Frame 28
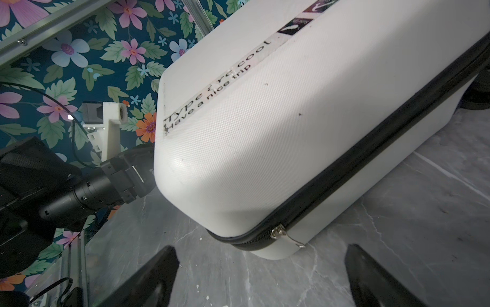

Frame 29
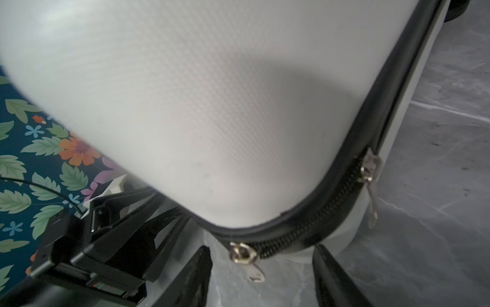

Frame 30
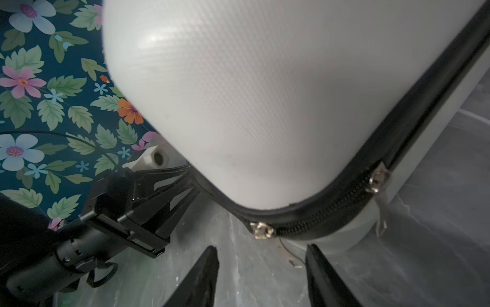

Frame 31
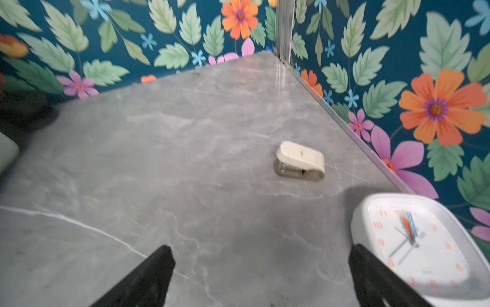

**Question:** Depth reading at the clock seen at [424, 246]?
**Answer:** From the lens, the clock seen at [424, 246] is about 15.6 cm away.

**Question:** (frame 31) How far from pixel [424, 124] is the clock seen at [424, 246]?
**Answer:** Pixel [424, 124] lies at a distance from the clock seen at [424, 246] of about 15.2 cm.

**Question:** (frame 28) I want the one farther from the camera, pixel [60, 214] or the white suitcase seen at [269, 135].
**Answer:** For pixel [60, 214] versus the white suitcase seen at [269, 135], the deeper object is pixel [60, 214].

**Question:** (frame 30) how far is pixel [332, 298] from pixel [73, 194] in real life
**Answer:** The distance of pixel [73, 194] from pixel [332, 298] is about 73.3 cm.

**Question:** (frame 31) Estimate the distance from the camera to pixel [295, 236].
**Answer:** Relative to the camera, pixel [295, 236] sits at a depth of 20.1 cm.

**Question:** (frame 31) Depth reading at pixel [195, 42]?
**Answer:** Pixel [195, 42] appears at a camera distance of 41.7 cm.

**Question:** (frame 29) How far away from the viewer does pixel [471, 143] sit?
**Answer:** The distance between the camera and pixel [471, 143] comes out to 14.0 cm.

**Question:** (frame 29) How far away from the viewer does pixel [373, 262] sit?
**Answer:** The distance between the camera and pixel [373, 262] comes out to 13.5 cm.

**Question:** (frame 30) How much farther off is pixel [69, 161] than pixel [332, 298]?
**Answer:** Along the optical axis, pixel [69, 161] is offset behind pixel [332, 298] by 48.5 cm.

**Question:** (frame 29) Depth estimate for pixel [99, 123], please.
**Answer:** From where the picture was taken, pixel [99, 123] is about 5.1 cm away.

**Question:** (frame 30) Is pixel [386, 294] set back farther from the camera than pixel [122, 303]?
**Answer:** No

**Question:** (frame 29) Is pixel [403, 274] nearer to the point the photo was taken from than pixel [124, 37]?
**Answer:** No

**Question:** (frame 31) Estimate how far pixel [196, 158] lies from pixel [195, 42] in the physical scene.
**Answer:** Pixel [196, 158] lies at a distance from pixel [195, 42] of about 28.5 cm.

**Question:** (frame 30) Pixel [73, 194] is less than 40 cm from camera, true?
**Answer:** No

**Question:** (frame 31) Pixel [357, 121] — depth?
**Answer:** The depth of pixel [357, 121] is 32.3 cm.

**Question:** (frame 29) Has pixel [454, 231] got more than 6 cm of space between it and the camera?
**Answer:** Yes

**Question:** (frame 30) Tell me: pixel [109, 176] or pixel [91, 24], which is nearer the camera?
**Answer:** Of pixel [91, 24] and pixel [109, 176], the one nearer the lens is pixel [109, 176].

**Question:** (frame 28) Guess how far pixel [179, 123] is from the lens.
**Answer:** Pixel [179, 123] appears at a camera distance of 14.3 cm.

